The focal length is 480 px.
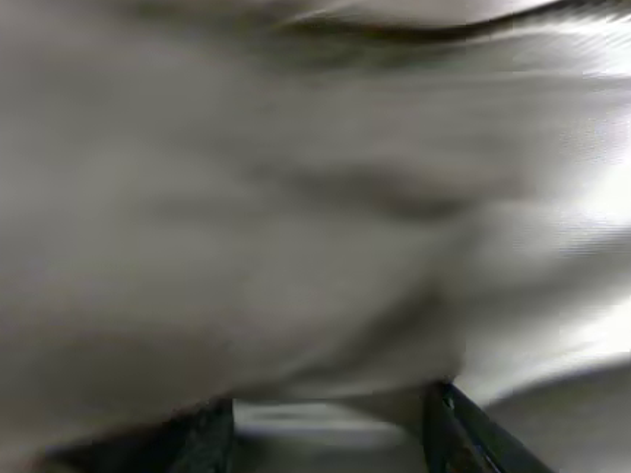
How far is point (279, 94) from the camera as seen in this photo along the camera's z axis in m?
0.097

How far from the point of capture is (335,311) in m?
0.105

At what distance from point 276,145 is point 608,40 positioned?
0.074 meters

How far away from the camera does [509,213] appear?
0.341 ft

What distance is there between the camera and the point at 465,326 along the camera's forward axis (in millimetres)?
107

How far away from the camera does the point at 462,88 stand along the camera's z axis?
0.099 m

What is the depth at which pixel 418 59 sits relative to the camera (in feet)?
0.318

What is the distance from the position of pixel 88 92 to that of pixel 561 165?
3.95 inches

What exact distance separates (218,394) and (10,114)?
72mm

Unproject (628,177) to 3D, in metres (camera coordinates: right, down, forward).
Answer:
(0.071, -0.013, 0.105)

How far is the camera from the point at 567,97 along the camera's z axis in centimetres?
10.1

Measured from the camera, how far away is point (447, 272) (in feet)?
0.345

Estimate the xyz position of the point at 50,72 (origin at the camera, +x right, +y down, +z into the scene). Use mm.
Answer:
(-52, -32, 94)

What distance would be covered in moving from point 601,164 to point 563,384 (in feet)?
0.171

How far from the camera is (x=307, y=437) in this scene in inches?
4.33

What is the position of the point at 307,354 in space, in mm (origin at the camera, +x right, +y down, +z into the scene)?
(-2, 26, 107)
